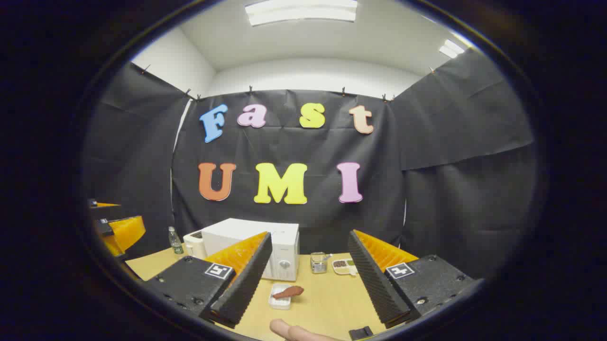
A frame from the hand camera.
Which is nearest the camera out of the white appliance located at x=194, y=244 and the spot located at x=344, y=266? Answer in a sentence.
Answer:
Weighing the white appliance located at x=194, y=244 against the spot located at x=344, y=266 for camera distance, the nearer is the white appliance.
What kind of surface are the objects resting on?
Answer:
The objects rest on a light wood-coloured tabletop.
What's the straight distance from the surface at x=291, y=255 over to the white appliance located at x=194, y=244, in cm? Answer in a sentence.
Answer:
Between the surface at x=291, y=255 and the white appliance located at x=194, y=244, the distance is 43.0 cm.
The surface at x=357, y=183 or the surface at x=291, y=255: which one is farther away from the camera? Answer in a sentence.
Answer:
Measured from the camera, the farther of the surface at x=357, y=183 and the surface at x=291, y=255 is the surface at x=357, y=183.
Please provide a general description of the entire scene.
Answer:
The view shows an indoor workspace enclosed by black fabric, on which large colourful letters spell "Fast UMI". Below them is a table with a white box-shaped appliance, a clear glass container, a bottle and a reddish-brown object on a small white item. Two dark gripper jaws with orange parts extend into the view, and part of a human hand is visible at the bottom edge.
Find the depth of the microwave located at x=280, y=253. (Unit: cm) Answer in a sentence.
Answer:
From the lens, the microwave located at x=280, y=253 is about 50.7 cm away.
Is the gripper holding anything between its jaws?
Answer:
No, the gripper's jaws are open and do not appear to be holding anything.
